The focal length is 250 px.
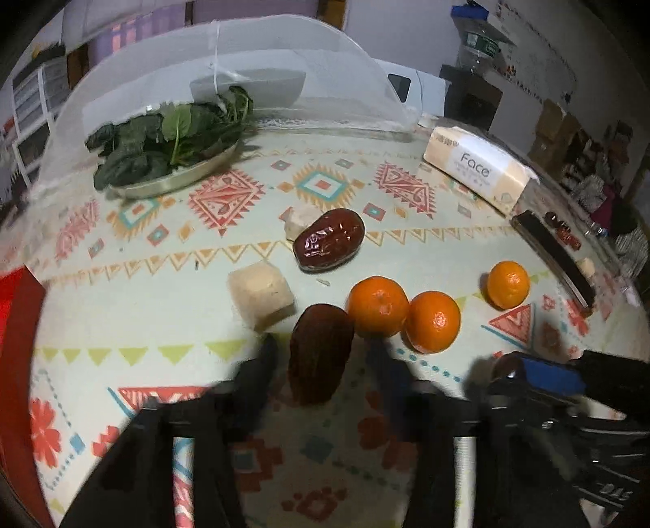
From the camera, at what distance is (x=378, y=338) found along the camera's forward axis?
126 mm

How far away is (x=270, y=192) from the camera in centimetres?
21.3

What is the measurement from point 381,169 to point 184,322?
0.824ft

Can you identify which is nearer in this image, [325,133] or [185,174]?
[185,174]

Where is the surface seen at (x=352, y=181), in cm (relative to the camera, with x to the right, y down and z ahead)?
(2.9, -9.3, 23.9)

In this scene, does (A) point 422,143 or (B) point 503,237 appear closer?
(B) point 503,237

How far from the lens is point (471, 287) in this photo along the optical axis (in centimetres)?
17.0

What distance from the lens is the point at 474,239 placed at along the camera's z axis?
8.20 inches

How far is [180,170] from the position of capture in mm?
204

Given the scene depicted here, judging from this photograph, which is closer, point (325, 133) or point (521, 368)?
point (521, 368)

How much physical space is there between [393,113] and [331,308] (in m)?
0.327

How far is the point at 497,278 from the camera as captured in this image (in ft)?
0.488

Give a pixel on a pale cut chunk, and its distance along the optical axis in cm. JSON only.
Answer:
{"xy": [260, 295], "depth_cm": 11.2}

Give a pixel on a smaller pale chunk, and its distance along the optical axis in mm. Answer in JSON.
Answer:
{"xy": [301, 221], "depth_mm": 166}

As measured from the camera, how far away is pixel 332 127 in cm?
31.0

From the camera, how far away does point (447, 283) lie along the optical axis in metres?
0.170

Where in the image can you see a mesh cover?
[284, 61]

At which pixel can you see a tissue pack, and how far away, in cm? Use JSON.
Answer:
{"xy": [479, 167], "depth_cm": 23.8}

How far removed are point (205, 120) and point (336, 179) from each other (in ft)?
0.476

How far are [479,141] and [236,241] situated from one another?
1.014 feet

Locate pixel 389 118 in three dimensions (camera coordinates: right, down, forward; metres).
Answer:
(0.096, -0.228, 0.305)

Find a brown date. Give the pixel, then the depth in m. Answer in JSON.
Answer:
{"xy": [321, 366], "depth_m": 0.102}
